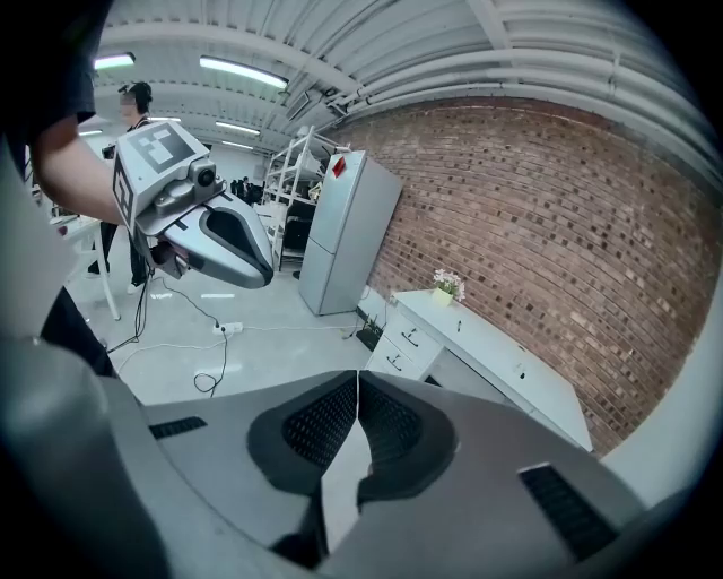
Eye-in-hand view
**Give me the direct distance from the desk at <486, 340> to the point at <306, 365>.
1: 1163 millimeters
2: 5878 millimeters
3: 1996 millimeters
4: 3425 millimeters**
1: 1163 millimeters

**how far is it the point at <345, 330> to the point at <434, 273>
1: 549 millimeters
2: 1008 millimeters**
2: 1008 millimeters

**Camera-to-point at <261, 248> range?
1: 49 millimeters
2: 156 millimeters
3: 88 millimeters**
2: 156 millimeters

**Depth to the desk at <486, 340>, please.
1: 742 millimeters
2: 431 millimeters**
1: 742 millimeters

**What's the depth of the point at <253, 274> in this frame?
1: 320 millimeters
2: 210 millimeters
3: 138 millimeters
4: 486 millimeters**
3: 138 millimeters

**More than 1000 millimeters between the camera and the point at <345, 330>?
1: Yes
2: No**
1: Yes

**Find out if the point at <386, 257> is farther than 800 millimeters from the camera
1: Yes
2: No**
1: Yes

